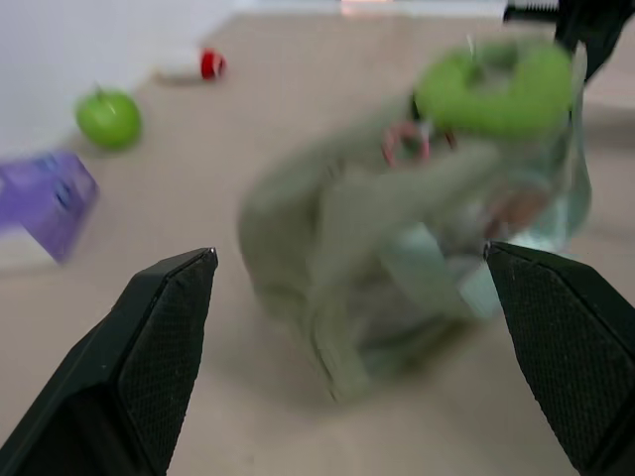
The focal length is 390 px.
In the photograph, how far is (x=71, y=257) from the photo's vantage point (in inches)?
15.03

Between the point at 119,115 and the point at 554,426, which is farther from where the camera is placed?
the point at 119,115

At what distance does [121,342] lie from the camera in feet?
0.202

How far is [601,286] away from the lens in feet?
0.232

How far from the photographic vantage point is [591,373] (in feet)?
0.210

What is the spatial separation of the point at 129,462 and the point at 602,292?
0.085m

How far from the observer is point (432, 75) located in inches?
7.44

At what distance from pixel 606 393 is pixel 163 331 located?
74 mm

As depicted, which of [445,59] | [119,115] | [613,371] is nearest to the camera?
[613,371]

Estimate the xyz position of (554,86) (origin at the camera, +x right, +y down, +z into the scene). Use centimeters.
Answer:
(10.1, -6.5, 16.6)

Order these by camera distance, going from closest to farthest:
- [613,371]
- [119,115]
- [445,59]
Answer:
[613,371]
[445,59]
[119,115]

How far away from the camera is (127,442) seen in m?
0.060

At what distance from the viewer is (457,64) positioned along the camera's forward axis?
188mm

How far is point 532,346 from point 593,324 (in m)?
0.020

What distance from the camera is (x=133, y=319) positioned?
2.58 inches

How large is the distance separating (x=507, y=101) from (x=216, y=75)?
52.7 cm

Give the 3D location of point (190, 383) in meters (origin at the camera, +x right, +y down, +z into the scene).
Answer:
(-0.027, 0.030, 0.082)

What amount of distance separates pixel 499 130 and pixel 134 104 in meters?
0.468

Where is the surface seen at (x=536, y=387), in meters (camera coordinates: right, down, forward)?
(0.046, 0.031, 0.081)

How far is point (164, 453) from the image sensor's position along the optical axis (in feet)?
0.224

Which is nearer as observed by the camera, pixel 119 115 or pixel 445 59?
pixel 445 59

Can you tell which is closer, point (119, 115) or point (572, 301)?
point (572, 301)
